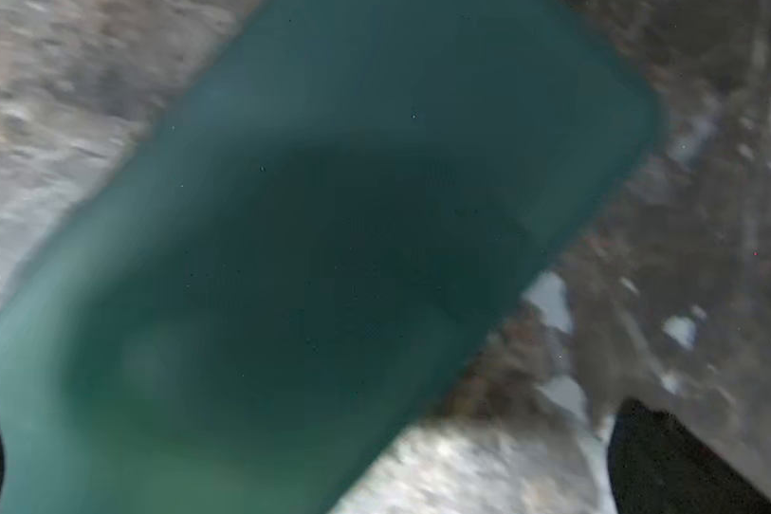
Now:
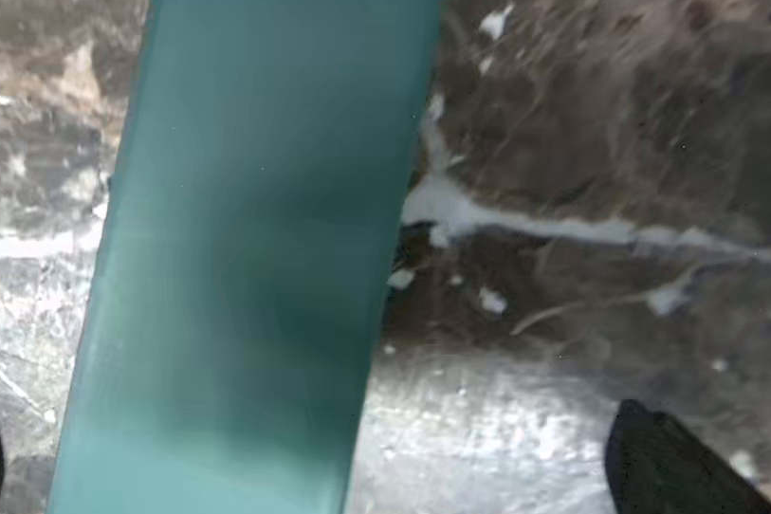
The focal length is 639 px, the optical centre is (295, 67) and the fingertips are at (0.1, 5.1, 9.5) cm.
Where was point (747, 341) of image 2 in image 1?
out of view
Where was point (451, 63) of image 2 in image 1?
[629, 376]
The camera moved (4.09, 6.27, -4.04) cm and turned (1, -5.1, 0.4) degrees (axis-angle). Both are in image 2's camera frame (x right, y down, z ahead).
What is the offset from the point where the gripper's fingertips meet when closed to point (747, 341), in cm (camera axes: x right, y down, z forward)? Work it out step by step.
Same point in image 1: out of view, so can't triangulate
Depth by eye: about 15.4 cm
Right of the camera: about 10.9 cm
Down from the camera: about 6.2 cm
Offset = (right, down, depth) - fingertips = (10.9, 6.2, 15.4) - (0.1, 5.1, 9.5) = (10.8, 1.1, 5.9) cm
Is that point where the fingertips would close? no
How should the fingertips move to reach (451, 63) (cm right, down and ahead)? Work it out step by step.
Same point in image 1: (629, 376)
Lens distortion: small
Without the rotation = (629, 376) rotated by (-1, 5.1, -0.4) degrees = (711, 404)
Parallax in y = 404 - 63 = 341 px
Pixels from centre = 404 - 67 = 337 px
Depth = (focal length * move down - pixels from centre * move ahead) / parallax = (639 * 6.27 - 337 * (-4.04)) / 341 = (4006.53 - (-1361.48)) / 341 = 5368.01 / 341 = 15.7 cm
Right of the camera = (x - centre x) * depth / focal length = (451 - 295) * 15.7 / 639 = 3.8 cm
Down from the camera = (y - centre y) * depth / focal length = (63 - 67) * 15.7 / 639 = -0.1 cm
Offset = (right, down, depth) - fingertips = (3.8, -0.1, 15.7) - (0.1, 5.1, 9.5) = (3.7, -5.2, 6.2) cm
Is that point where the fingertips would close? no
